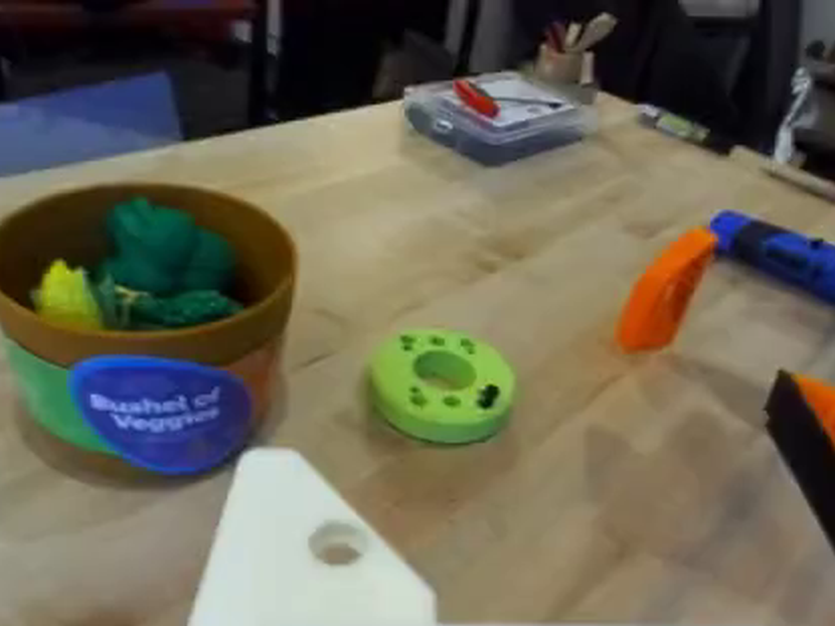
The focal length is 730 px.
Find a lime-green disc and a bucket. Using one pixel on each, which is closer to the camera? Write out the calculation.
Lime-green disc: at (443, 383), depth ≈ 45.2 cm
Bucket: at (143, 401), depth ≈ 31.0 cm
Depths: 31.0 < 45.2
Closer to the camera: bucket
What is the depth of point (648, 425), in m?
0.46
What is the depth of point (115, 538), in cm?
32.7
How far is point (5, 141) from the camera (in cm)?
140.0
